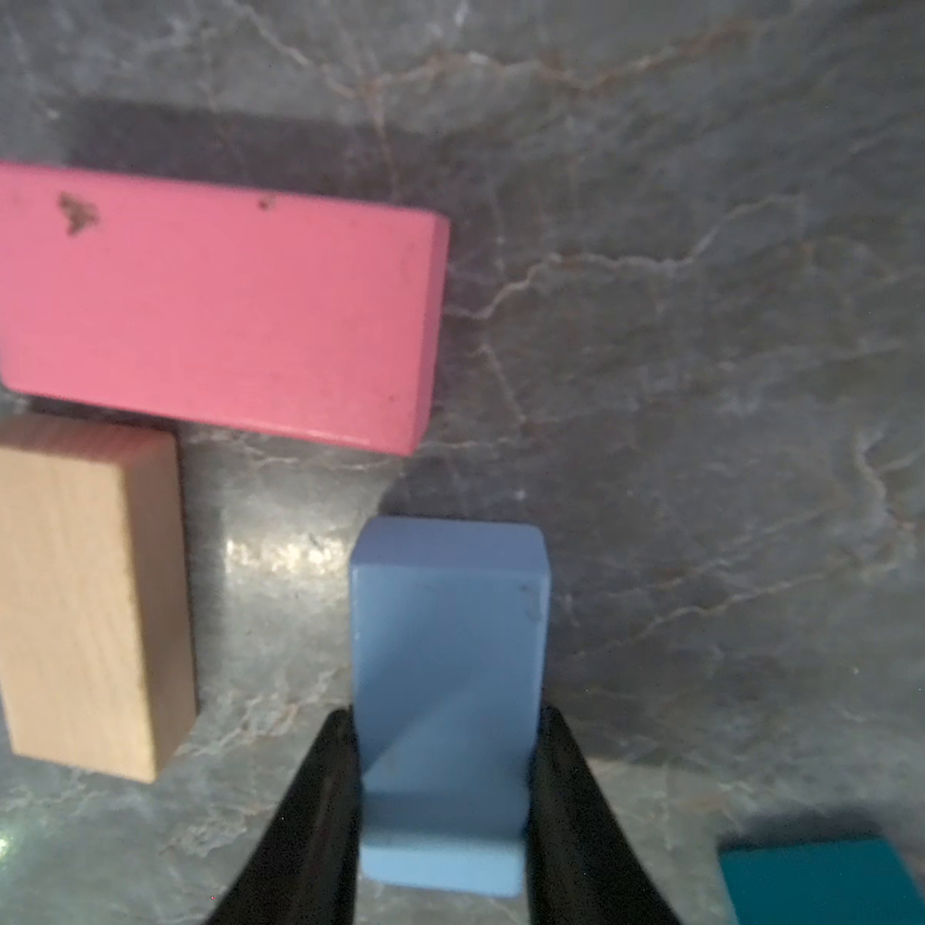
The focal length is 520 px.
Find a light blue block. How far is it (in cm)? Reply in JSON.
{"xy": [449, 583], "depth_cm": 7.4}
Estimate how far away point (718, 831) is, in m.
0.10
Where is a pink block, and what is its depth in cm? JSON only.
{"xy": [248, 310], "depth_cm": 6.6}
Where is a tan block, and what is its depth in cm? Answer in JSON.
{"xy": [68, 489], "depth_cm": 7.9}
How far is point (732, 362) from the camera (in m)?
0.07
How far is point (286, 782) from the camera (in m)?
0.11
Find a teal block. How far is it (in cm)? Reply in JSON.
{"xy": [834, 881], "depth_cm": 9.1}
